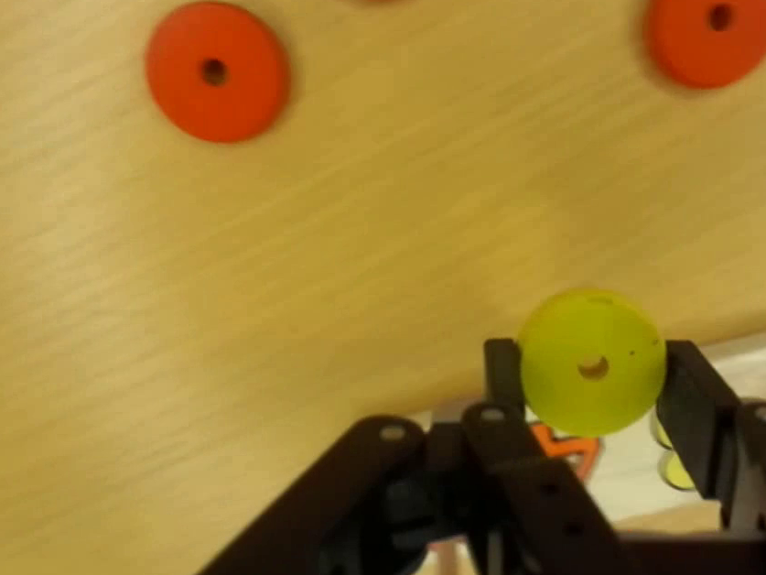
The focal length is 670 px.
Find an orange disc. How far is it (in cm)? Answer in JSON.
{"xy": [216, 59], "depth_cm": 18.0}
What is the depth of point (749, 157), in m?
0.21
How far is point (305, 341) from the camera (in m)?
0.22
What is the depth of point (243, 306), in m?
0.21
